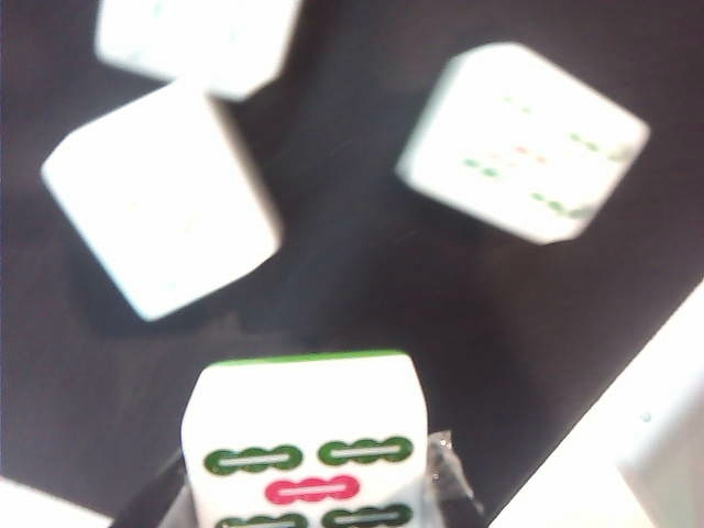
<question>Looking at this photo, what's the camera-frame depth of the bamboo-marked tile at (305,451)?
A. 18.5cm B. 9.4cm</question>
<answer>B</answer>
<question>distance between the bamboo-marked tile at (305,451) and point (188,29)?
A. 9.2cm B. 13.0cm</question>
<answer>A</answer>
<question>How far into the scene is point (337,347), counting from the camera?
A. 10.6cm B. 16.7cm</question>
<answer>B</answer>
